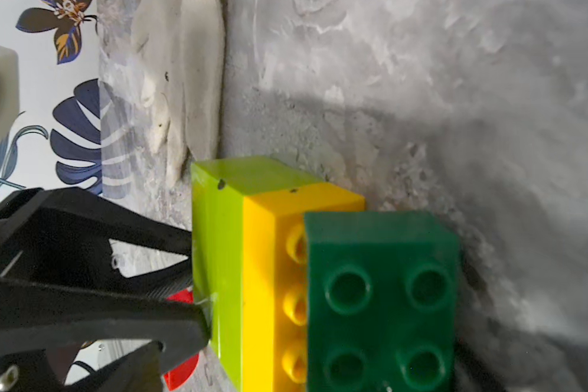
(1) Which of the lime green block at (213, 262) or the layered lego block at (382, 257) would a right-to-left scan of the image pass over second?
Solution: the lime green block
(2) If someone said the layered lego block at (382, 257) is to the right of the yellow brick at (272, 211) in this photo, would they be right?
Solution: yes
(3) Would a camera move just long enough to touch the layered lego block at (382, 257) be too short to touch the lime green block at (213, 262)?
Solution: yes
